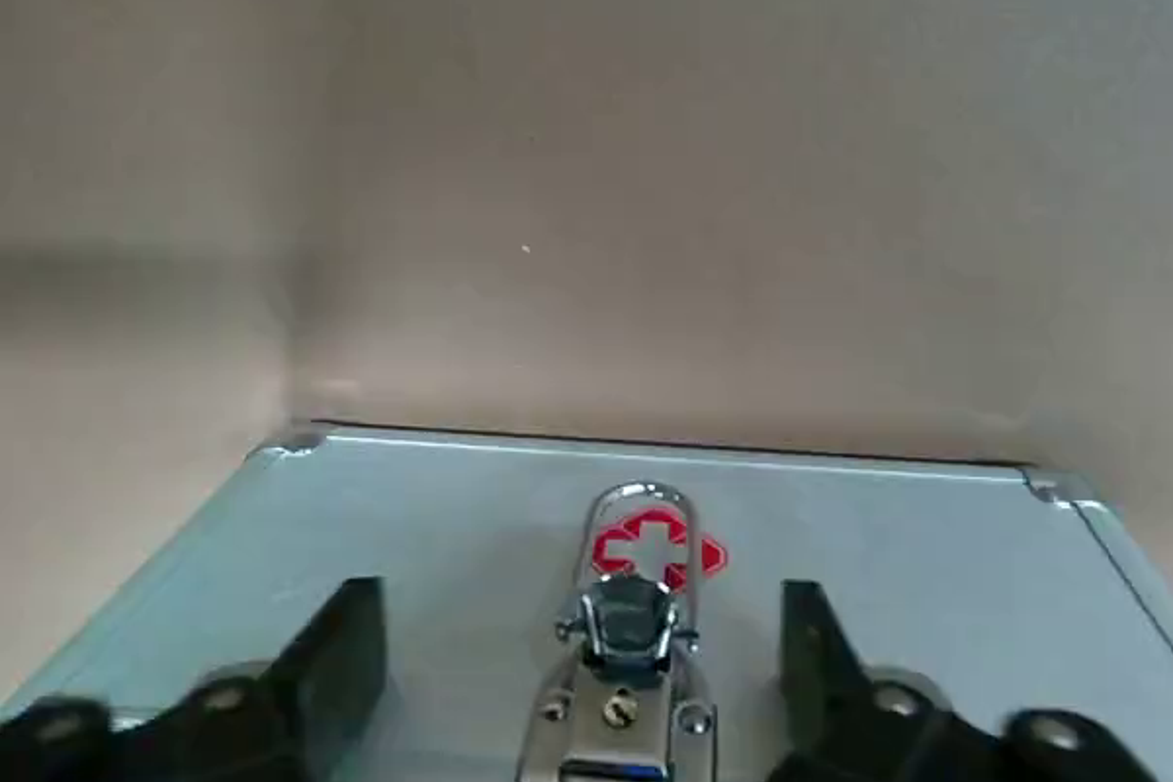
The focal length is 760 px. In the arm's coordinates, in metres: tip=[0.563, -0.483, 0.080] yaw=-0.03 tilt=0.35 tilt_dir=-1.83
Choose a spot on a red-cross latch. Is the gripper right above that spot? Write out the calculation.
Red-cross latch: pixel (634, 605)
Going straight down, the gripper lands at: (586, 600)
Error right in the picture: about 0.011 m
Error up in the picture: about 0.012 m
Picture right, in the arm's axes = (cos(yaw), sin(yaw)) = (cos(-0.03), sin(-0.03)) = (1.000, -0.030)
Picture up, in the arm's axes = (-sin(yaw), cos(yaw)) = (0.030, 1.000)
Move = error right * picture right + error up * picture up = 0.011 * (1.000, -0.030) + 0.012 * (0.030, 1.000) = (0.011, 0.012) m
New position = tip + move = (0.563, -0.483) + (0.011, 0.012) = (0.574, -0.471) m
Distance to move = sqrt(0.011^2 + 0.012^2) = 0.016 m
Lined up (within 0.02 m)? 0.016 < 0.02, so yes
